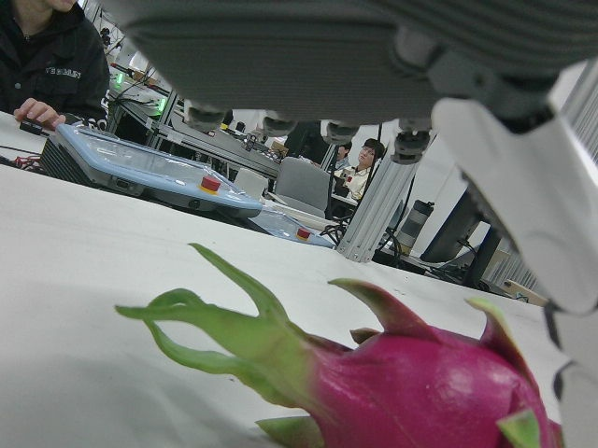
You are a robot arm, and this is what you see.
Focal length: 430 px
1. Depth ordering question: the surface at (x=356, y=212) in front of the surface at (x=119, y=181) relative to the camera? Answer yes or no.
No.
2. Which is the more faraway one, the surface at (x=70, y=227) or the surface at (x=35, y=180)?
The surface at (x=35, y=180).
3. please estimate depth for the surface at (x=163, y=376)
Answer in centimeters.
24.1 cm.
4. Calculate the distance from the surface at (x=70, y=227) to the surface at (x=225, y=53). Answer in centimeters.
33.9 cm.
5. What is the depth value of the surface at (x=225, y=53) in centimeters?
8.6 cm.
